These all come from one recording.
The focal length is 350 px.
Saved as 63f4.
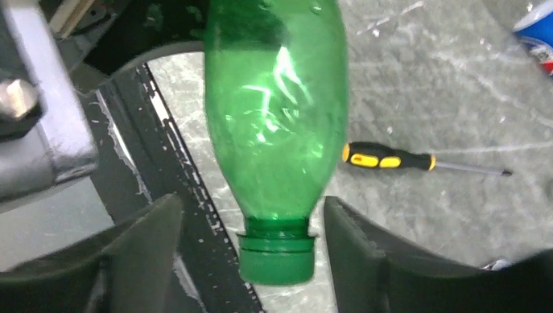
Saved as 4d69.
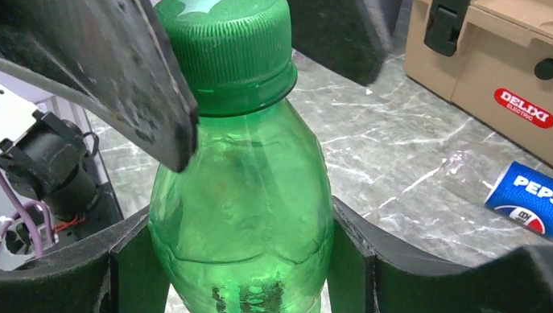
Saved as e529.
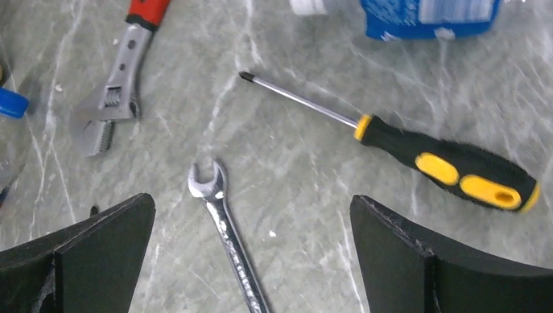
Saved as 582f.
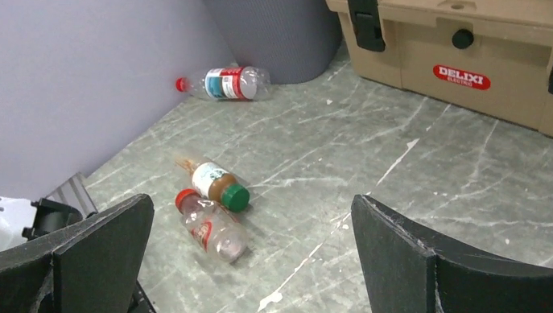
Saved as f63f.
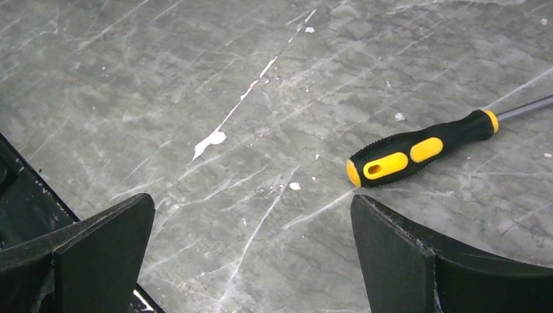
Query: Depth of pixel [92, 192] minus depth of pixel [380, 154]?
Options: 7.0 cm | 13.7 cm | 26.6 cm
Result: 7.0 cm
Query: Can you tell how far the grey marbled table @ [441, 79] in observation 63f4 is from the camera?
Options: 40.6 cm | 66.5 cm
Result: 40.6 cm
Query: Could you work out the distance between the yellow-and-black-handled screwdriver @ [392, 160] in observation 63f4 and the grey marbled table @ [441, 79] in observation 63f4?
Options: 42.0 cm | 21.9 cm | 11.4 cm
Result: 11.4 cm
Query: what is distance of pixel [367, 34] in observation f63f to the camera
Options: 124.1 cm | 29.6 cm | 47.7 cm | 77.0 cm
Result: 29.6 cm
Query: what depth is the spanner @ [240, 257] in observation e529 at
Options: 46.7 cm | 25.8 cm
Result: 25.8 cm
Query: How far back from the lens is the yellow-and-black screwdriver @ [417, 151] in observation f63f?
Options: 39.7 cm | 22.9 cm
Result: 22.9 cm
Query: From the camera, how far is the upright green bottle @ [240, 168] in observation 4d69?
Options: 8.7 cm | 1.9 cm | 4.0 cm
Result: 8.7 cm
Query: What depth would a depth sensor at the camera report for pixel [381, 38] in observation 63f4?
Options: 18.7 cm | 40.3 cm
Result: 40.3 cm
